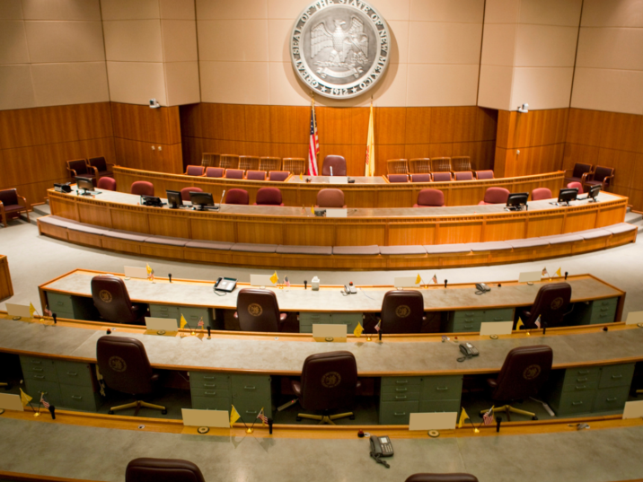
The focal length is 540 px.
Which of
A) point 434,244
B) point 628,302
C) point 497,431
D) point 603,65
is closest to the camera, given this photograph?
point 497,431

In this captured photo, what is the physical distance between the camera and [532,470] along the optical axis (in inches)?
144

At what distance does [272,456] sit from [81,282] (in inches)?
173

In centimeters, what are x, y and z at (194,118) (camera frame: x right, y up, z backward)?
(-344, 334, -1490)

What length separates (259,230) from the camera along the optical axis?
9.74m

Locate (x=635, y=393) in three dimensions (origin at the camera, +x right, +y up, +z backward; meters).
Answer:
(3.49, -1.70, -5.88)

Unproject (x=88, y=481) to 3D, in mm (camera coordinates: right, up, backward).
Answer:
(-1524, -1578, -3613)

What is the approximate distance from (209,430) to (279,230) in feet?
19.1

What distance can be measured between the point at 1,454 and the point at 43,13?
1217cm

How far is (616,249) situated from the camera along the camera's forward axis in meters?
10.6

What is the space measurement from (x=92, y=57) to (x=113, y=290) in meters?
10.00

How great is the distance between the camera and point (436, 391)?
5.03 metres

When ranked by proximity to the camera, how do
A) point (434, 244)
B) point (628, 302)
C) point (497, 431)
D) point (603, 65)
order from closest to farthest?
point (497, 431)
point (628, 302)
point (434, 244)
point (603, 65)

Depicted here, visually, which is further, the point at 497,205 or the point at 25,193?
the point at 25,193

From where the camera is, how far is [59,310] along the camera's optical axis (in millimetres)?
6975

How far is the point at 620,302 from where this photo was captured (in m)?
6.76

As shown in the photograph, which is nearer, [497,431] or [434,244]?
[497,431]

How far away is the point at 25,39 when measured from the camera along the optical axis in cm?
1287

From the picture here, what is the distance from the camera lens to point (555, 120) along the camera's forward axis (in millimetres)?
14015

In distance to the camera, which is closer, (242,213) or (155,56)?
(242,213)

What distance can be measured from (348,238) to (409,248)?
1083 mm

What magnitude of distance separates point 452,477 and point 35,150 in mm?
13436

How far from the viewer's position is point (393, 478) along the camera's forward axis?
3.58 m
